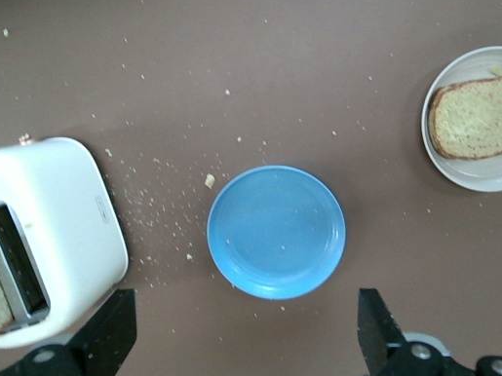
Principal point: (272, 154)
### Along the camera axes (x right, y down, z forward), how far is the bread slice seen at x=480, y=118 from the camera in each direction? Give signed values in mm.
(284, -49, 514)

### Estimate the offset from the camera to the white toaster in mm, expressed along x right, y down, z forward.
(-256, 51, 408)

